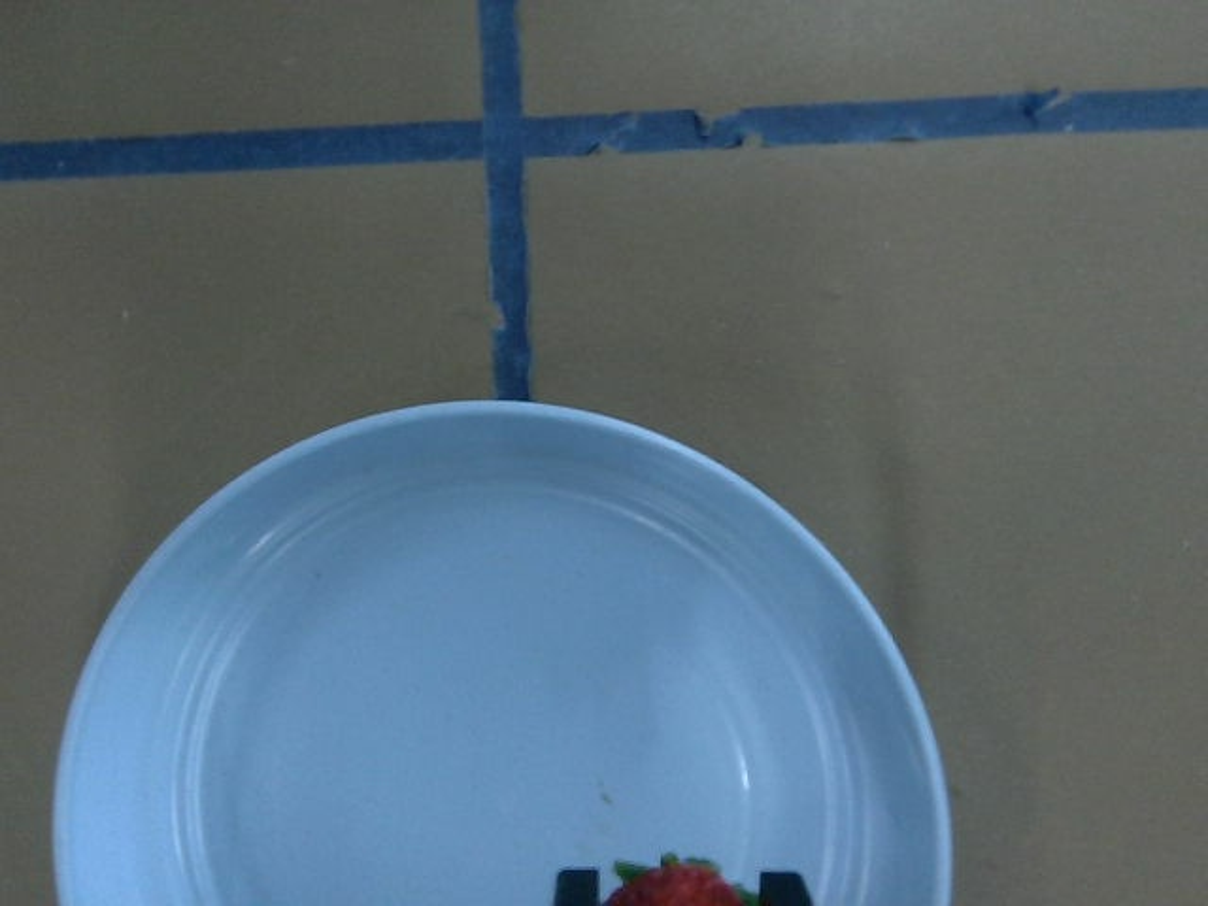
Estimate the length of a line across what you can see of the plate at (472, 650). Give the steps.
Actual size ≈ 18.1 cm
Edge pixels: (93, 654), (897, 654)
Size in the image = 897 - 93 = 804 px
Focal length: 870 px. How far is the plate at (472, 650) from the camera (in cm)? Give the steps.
Distance = focal length * actual size / size in the image = 870 * 18.1 / 804 = 19.6 cm
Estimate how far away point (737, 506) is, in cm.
19.5
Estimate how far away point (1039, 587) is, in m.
0.214
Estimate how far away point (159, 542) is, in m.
0.224
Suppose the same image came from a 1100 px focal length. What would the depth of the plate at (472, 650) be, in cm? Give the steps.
Distance = focal length * actual size / size in the image = 1100 * 18.1 / 804 = 24.8 cm
